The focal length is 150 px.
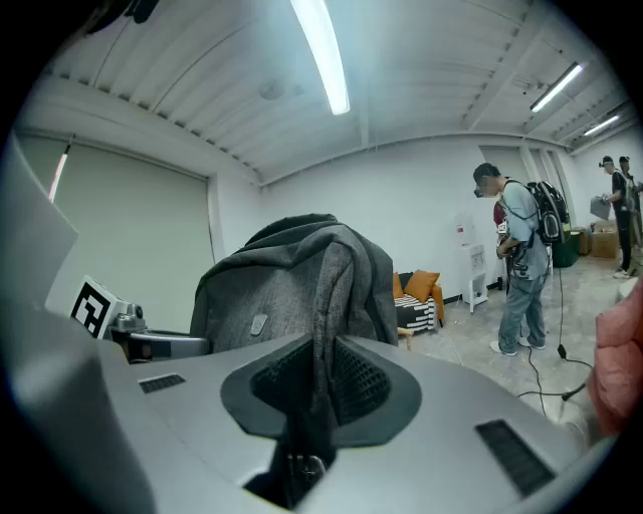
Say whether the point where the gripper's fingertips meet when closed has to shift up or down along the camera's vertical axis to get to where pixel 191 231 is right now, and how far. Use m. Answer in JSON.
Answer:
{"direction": "up", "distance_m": 0.461}

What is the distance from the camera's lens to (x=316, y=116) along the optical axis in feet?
6.280

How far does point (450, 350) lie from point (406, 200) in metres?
2.563

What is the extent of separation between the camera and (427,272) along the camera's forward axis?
2.110 metres

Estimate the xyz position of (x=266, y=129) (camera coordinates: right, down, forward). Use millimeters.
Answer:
(-897, -2081, 1920)

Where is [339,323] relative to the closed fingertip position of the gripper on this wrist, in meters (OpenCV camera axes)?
(0.019, -0.005, 0.001)

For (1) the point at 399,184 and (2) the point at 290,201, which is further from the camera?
(2) the point at 290,201

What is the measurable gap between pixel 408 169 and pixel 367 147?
3.011ft

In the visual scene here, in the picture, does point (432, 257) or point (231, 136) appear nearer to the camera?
point (231, 136)

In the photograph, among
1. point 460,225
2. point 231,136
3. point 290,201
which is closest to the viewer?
point 231,136

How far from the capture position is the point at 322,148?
2.700 m

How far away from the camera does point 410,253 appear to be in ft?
8.585

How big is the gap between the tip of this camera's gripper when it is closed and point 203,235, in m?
2.734

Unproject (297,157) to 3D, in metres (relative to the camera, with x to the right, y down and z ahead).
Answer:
(-0.522, -2.135, 2.827)

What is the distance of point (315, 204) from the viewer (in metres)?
3.012

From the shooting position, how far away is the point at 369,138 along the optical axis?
2.384 metres

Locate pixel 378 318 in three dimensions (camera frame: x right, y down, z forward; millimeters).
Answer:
(47, 51, 121)

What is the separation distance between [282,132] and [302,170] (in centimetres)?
101.1

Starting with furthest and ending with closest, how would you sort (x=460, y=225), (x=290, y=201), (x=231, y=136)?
1. (x=290, y=201)
2. (x=460, y=225)
3. (x=231, y=136)

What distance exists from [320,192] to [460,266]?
10.299 feet

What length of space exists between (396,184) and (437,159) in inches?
43.90

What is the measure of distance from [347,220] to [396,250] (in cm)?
109.6

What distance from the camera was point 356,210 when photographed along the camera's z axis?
2.823 metres

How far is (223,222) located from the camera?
2.156 m

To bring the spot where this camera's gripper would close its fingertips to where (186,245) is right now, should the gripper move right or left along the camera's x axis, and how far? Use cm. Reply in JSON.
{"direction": "left", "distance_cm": 193.9}

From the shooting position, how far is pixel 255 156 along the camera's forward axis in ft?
8.060
